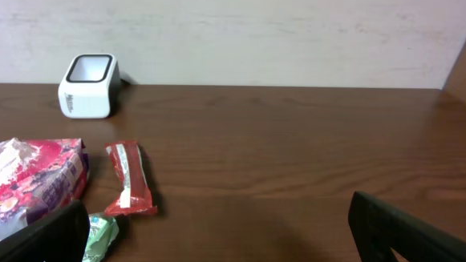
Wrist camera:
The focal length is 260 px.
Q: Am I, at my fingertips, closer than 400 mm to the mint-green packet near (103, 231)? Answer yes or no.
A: Yes
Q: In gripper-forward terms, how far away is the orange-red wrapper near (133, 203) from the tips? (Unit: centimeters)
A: 14.4 cm
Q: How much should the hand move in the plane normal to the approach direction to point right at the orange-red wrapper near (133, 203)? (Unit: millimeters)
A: Left: 85 mm; down: 118 mm
